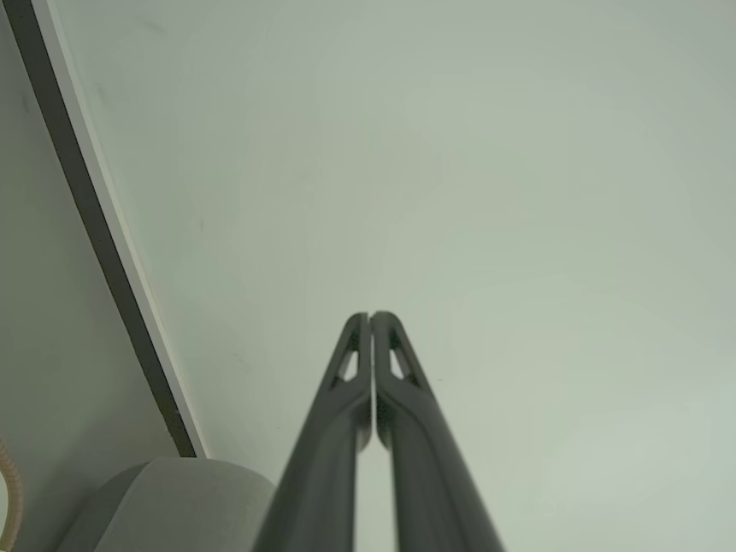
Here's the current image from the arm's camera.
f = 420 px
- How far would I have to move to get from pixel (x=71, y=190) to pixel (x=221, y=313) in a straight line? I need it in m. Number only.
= 0.303
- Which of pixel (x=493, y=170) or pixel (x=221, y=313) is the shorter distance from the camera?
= pixel (x=493, y=170)
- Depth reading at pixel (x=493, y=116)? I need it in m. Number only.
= 0.569
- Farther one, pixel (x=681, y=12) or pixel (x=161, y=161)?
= pixel (x=161, y=161)
